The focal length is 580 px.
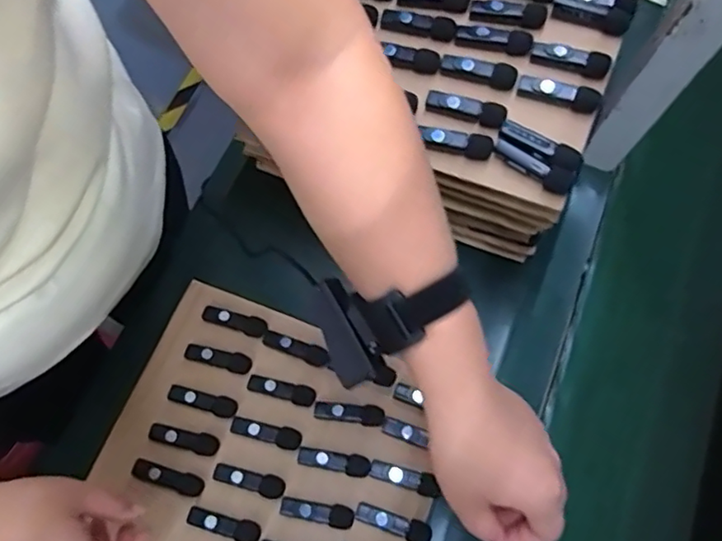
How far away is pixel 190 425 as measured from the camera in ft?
1.76

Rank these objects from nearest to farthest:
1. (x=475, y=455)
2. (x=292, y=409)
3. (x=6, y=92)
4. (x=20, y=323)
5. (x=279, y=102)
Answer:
(x=6, y=92)
(x=279, y=102)
(x=475, y=455)
(x=20, y=323)
(x=292, y=409)

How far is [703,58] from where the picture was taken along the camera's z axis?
45.4 cm

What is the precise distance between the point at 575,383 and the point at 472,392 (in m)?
0.28

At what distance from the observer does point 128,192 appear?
1.413 ft

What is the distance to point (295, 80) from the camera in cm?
28.3

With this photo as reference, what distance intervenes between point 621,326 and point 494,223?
19.2cm

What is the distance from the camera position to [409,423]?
0.53 metres

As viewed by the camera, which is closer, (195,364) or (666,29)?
(666,29)

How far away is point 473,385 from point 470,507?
7.9 cm

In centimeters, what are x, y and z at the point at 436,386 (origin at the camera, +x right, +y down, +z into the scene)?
(4.3, 6.7, 33.3)

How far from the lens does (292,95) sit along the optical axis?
0.948 ft

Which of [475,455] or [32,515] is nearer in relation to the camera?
[475,455]

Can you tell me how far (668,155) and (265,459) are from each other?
0.60 metres

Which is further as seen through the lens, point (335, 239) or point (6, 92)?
point (335, 239)

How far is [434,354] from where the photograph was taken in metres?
0.33

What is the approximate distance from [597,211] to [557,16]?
208mm

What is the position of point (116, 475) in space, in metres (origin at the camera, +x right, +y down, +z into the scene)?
(-0.220, 0.184, 0.519)

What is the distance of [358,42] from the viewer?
28.7 centimetres

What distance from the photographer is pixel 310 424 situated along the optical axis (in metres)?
0.53

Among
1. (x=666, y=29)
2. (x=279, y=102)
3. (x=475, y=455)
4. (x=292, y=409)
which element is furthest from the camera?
(x=292, y=409)

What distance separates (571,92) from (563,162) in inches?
2.65

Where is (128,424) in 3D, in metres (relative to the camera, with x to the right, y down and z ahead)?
(-0.217, 0.143, 0.539)
